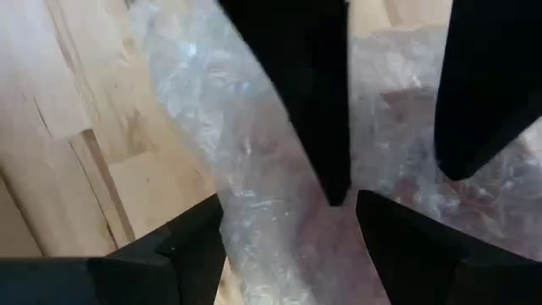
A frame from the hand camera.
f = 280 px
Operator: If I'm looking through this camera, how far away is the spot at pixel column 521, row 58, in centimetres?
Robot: Somewhere near 5.2 cm.
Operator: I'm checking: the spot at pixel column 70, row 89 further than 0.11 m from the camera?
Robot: Yes.
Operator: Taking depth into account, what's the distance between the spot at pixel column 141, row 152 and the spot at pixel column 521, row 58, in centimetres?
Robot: It comes to 21.1 cm.
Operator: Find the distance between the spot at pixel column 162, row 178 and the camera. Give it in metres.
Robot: It's about 0.203 m away.
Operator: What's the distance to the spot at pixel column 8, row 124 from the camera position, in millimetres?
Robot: That's 213 mm.
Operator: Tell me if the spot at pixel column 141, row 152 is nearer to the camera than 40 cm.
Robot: Yes.
